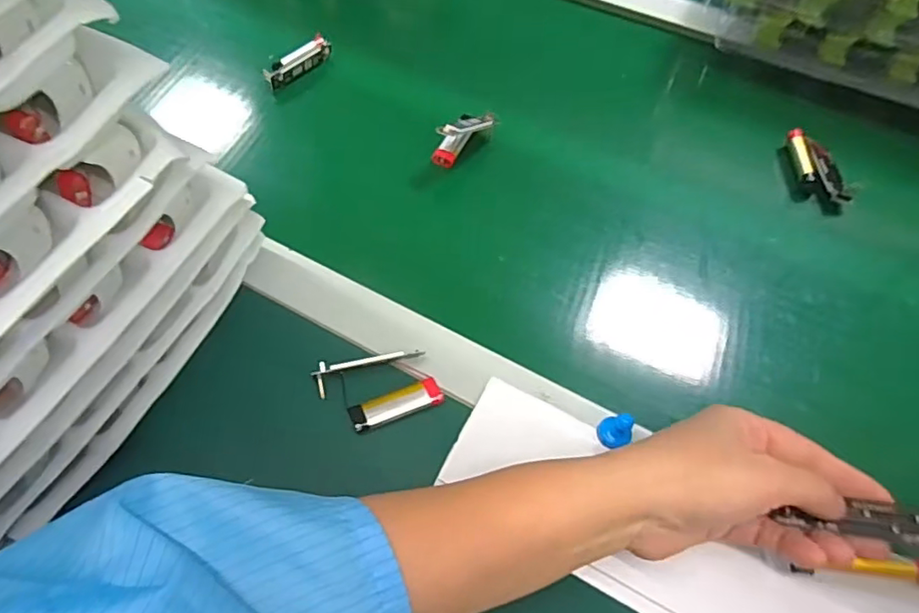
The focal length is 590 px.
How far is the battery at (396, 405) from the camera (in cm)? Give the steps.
Edges: (351, 422), (440, 387)
True size ≈ 5.7 cm
Size in pixels = √((440 − 351)² + (422 − 387)²) = 96 px
Depth = focal length × true size ÷ size in pixels = 590 × 5.7 ÷ 96 = 35.0 cm
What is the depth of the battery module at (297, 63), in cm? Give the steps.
Edges: (266, 81), (330, 43)
True size ≈ 6.6 cm
Size in pixels = √((330 − 266)² + (81 − 43)²) = 74 px
Depth = focal length × true size ÷ size in pixels = 590 × 6.6 ÷ 74 = 52.6 cm
